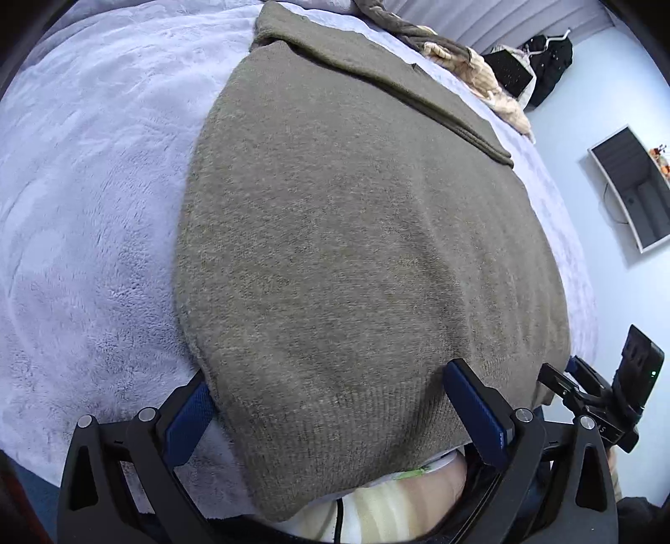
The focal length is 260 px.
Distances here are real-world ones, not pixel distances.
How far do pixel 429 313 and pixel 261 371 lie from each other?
0.08 metres

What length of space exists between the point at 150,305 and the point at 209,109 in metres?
0.11

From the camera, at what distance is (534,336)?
18.0 cm

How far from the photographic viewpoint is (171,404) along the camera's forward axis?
0.06m

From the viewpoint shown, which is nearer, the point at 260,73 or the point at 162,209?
the point at 162,209

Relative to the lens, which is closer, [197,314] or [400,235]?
[197,314]

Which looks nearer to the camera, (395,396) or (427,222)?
(395,396)

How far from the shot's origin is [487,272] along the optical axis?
0.547 ft

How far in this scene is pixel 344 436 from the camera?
0.09 m

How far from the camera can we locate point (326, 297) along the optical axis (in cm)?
10.2

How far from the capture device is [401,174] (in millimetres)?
154

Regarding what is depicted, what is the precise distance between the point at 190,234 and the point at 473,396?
0.395 ft

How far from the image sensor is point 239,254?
0.09 metres

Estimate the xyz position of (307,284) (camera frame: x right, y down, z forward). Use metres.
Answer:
(-0.012, -0.001, 0.101)

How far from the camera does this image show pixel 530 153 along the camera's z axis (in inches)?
23.00

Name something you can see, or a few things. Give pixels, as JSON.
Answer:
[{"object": "bed", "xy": [92, 201]}]

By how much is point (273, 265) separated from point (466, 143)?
0.32 meters

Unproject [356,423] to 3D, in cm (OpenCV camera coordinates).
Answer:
(0.8, 5.5, 9.2)
